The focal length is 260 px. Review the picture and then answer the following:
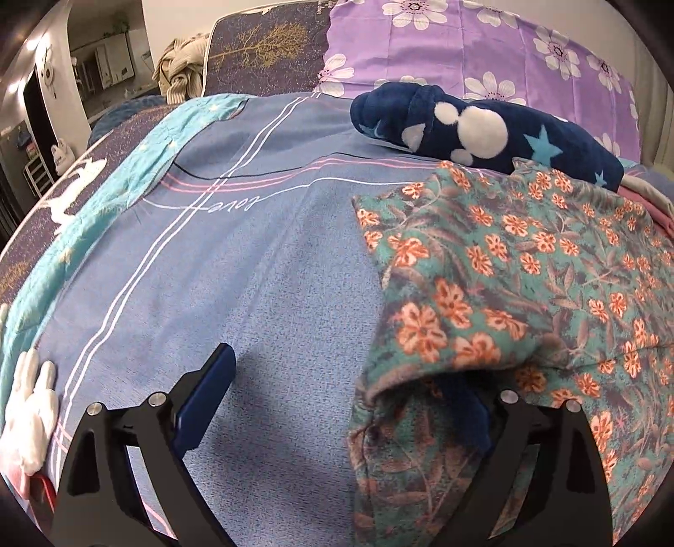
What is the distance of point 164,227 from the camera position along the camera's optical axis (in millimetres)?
248

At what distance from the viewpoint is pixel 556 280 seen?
0.118m

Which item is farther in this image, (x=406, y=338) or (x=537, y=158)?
(x=537, y=158)

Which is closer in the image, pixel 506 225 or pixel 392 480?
pixel 392 480

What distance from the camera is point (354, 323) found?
12.7 cm

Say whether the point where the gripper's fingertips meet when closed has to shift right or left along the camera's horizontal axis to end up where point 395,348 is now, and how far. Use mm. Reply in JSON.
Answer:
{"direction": "right", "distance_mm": 21}

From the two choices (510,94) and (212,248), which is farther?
(510,94)

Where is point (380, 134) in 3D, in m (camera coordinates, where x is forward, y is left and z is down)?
(0.289, -0.058, -0.173)

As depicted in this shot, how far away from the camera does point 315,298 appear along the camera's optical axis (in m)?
0.142

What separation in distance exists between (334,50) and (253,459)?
105.3 cm

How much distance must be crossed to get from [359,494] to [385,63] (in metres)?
0.992

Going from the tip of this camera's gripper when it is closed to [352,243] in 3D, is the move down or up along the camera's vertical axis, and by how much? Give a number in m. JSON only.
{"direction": "up", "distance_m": 0.054}

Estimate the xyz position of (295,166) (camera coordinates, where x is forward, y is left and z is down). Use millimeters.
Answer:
(304, 49, -134)

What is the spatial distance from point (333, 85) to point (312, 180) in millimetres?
695

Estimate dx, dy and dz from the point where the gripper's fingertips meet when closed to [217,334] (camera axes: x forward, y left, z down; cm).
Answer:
(0.8, 6.8, 0.1)

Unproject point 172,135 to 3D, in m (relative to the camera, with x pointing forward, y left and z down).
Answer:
(0.366, 0.302, -0.257)

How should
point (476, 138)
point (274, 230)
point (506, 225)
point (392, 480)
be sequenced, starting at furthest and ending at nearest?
point (476, 138) > point (274, 230) > point (506, 225) > point (392, 480)

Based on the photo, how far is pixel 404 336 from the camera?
3.30 inches

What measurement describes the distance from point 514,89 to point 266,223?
98.4cm

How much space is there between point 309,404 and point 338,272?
7.7 cm

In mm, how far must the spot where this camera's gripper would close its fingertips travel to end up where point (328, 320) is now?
11

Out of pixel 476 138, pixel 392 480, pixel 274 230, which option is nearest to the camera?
pixel 392 480

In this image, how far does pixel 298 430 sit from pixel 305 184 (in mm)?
207

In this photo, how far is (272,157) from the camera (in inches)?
13.72

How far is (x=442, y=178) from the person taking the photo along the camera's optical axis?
148 millimetres

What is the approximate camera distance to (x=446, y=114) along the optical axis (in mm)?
235

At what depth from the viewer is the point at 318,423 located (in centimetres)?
9.6
